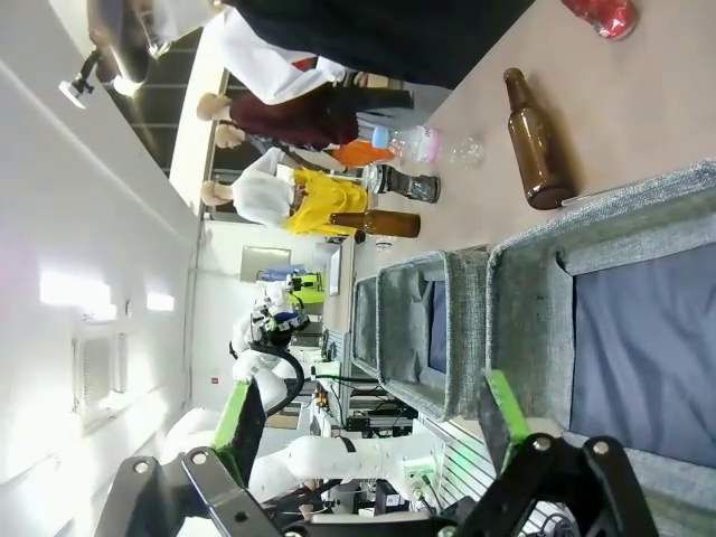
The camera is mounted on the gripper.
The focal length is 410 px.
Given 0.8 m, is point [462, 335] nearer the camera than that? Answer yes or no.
Yes.

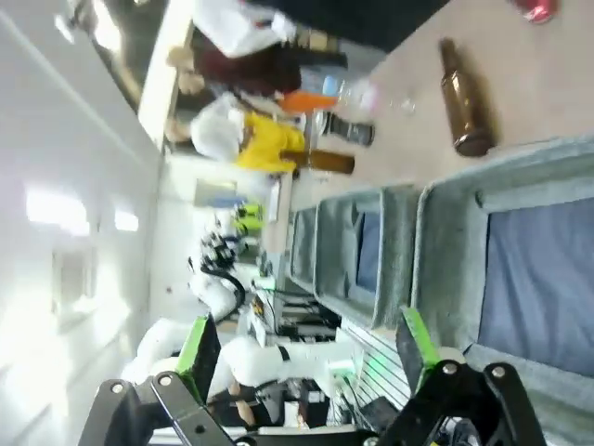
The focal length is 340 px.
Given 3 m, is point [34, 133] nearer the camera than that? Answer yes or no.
Yes.

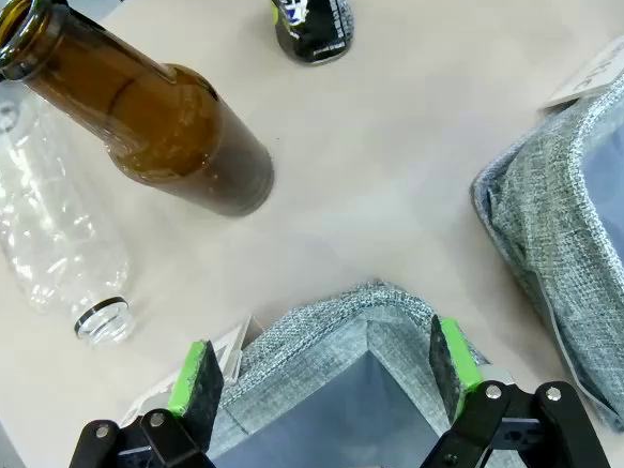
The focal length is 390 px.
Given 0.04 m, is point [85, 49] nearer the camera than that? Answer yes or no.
No.

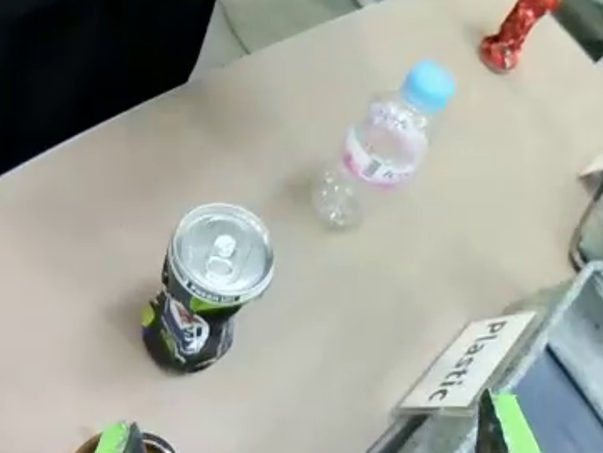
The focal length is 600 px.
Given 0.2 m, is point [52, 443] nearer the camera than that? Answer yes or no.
No.

